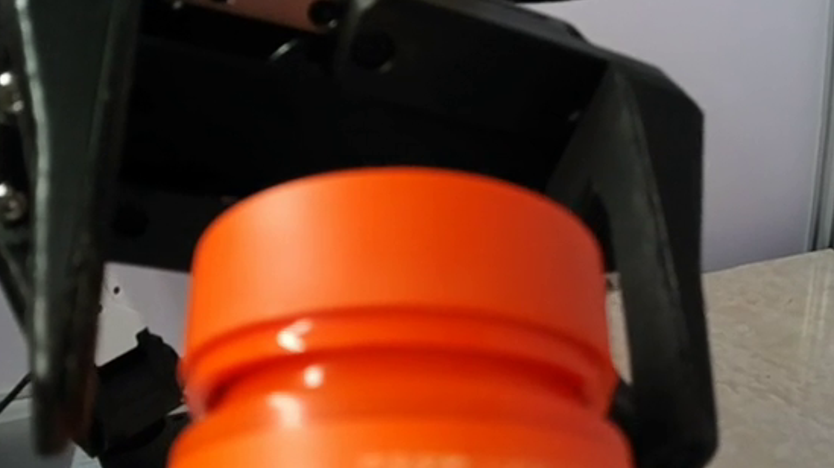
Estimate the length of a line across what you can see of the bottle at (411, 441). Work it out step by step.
True size ≈ 4.3 cm
Edges: (178, 441), (625, 441)
Size in the image = 625 - 178 = 447 px
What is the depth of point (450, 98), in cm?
13.9
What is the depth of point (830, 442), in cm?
55.8
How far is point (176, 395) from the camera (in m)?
0.556
